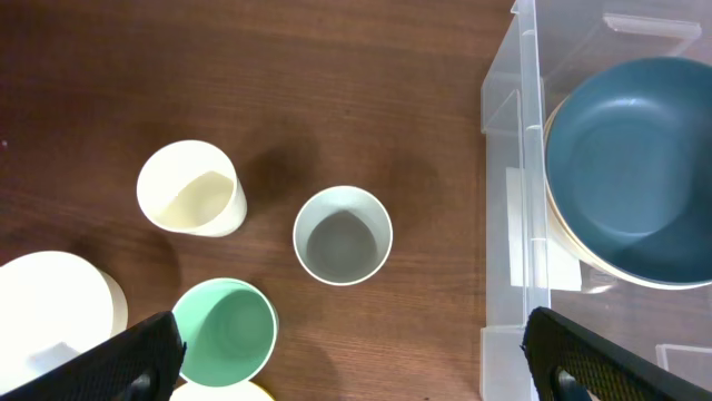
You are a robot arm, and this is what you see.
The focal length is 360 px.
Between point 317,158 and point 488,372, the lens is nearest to point 488,372.
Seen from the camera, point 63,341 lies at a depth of 12.8 inches.
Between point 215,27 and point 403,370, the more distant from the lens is point 215,27.
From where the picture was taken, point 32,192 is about 14.3 inches away.
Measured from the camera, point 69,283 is 12.7 inches away.
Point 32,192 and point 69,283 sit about 4.6 inches from each other.
